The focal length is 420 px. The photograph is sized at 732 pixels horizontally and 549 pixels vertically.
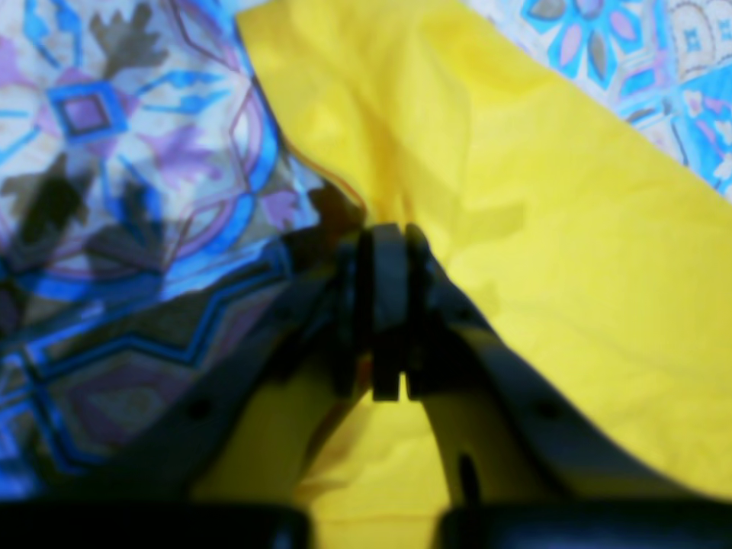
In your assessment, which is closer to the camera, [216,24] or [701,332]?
[216,24]

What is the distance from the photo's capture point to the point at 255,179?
0.119 metres

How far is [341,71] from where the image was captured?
0.125 metres

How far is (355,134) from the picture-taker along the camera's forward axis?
0.422ft

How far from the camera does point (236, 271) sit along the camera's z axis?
0.119m

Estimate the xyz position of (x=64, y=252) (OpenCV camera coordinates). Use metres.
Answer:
(-0.074, -0.006, 0.104)

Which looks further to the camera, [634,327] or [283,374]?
[634,327]

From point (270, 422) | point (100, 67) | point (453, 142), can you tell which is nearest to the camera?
point (270, 422)

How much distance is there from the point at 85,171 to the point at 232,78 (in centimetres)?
4.4

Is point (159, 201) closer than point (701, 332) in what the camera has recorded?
Yes

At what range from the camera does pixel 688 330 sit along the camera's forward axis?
19.6cm

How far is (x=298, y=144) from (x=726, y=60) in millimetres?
215

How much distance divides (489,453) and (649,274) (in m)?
0.157

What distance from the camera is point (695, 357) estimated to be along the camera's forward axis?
20.0cm

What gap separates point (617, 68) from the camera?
165mm

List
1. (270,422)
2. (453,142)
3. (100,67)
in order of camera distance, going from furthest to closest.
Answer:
1. (453,142)
2. (100,67)
3. (270,422)

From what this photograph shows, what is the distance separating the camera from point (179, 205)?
0.370ft

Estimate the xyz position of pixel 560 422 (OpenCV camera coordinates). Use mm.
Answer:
(30, 23, 62)

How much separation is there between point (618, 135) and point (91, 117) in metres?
0.184

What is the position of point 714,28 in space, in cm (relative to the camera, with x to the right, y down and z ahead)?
(16.4, -11.6, 18.7)

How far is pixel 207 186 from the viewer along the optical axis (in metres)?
0.115

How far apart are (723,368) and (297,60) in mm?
254

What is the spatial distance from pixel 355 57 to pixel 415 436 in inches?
4.97
